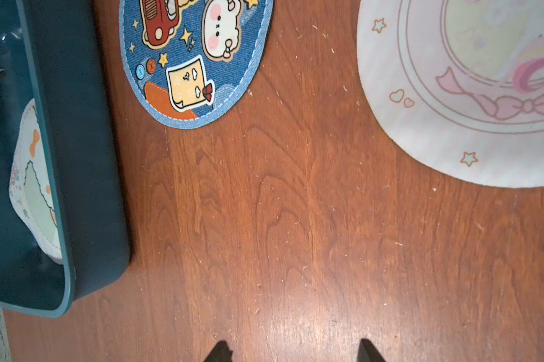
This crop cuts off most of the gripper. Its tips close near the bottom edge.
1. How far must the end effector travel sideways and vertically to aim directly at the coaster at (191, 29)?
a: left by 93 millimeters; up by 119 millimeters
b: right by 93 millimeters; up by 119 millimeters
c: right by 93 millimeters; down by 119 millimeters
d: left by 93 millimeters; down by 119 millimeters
a
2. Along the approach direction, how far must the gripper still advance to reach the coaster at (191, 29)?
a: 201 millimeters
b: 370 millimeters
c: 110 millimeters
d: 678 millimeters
a
